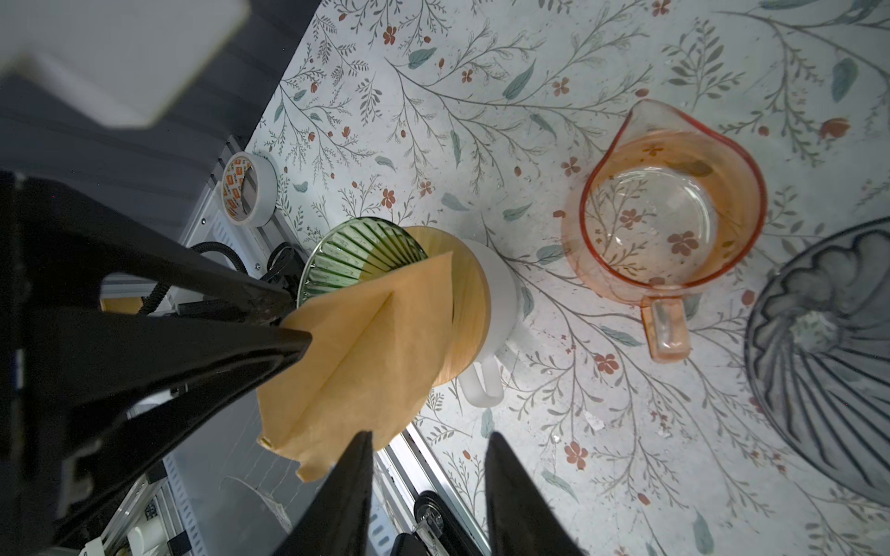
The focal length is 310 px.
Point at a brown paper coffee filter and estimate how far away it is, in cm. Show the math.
Position in the image: (359, 383)
Opposite edges: (336, 291), (387, 443)
Size in pixels = sqrt((387 - 336)^2 + (443 - 291)^2) = 160 px
True size ≈ 6.7 cm
Depth = focal length * true size / size in pixels = 310 * 6.7 / 160 = 13.0 cm
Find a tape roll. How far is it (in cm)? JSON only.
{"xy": [239, 188], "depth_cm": 45.9}
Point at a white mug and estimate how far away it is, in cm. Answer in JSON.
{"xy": [486, 396], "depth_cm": 22.4}
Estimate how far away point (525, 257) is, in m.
0.269
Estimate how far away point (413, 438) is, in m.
0.321
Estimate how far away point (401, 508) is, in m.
0.326
